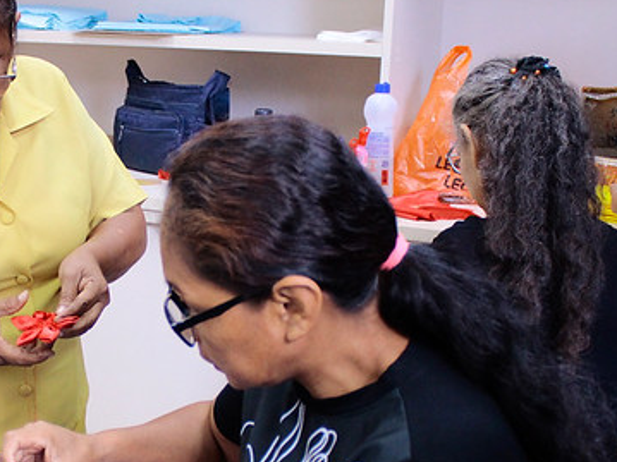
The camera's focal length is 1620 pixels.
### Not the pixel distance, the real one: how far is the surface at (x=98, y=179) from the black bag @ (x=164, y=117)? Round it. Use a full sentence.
The vector from the surface at (x=98, y=179) to the black bag @ (x=164, y=117) has a length of 0.9 m.

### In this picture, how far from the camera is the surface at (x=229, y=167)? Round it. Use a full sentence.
Relative to the camera, the surface at (x=229, y=167) sits at a depth of 2.0 m.

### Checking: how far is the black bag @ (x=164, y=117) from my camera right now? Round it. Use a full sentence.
The z-distance from the camera to the black bag @ (x=164, y=117) is 3.5 m.

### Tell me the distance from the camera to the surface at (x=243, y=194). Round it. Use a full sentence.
The surface at (x=243, y=194) is at a depth of 2.0 m.

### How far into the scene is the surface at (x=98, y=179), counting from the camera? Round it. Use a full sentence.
The camera sees the surface at (x=98, y=179) at a depth of 2.6 m.

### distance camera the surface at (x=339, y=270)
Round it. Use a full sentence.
Measured from the camera, the surface at (x=339, y=270) is 2.0 m away.

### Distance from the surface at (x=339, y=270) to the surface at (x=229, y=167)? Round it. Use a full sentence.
Taking depth into account, the surface at (x=229, y=167) and the surface at (x=339, y=270) are 0.2 m apart.

